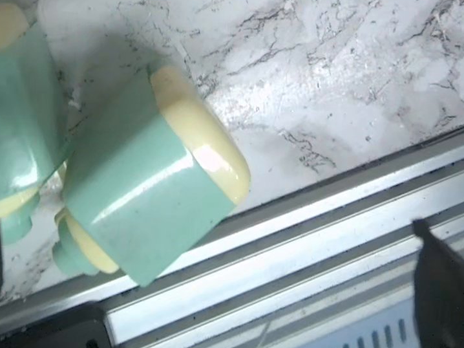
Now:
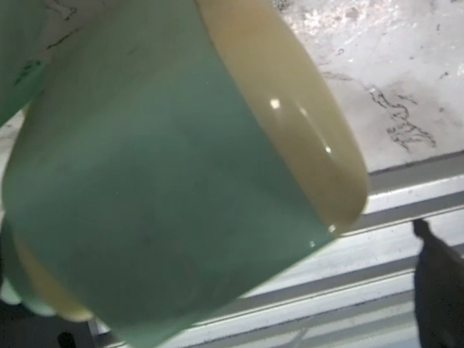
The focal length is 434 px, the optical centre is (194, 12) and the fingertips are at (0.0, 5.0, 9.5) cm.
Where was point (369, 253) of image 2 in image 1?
[307, 254]
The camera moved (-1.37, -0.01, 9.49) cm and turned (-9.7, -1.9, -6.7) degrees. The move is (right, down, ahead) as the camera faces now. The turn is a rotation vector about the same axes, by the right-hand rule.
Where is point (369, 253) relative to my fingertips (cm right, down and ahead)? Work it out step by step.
Match in image 1: (307, 254)
Lens distortion: small
With the camera's turn undone = (307, 254) rotated by (9.7, 1.9, 6.7) degrees = (290, 178)
Parallax in x = 290 - 369 = -79 px
Pixels from centre = 290 - 194 = 96 px
Depth = (focal length * move right - pixels from centre * move ahead) / parallax = (434 * (-1.37) - 96 * 9.49) / (-79) = (-594.58 - 911.04) / (-79) = -1505.62 / (-79) = 19.1 cm
Right of the camera: about 7.7 cm
Down from the camera: about 9.9 cm
Offset = (right, down, depth) - fingertips = (7.7, 9.9, 19.1) - (0.0, 5.0, 9.5) = (7.7, 4.9, 9.6) cm
Would closing now pinch that exact spot? no
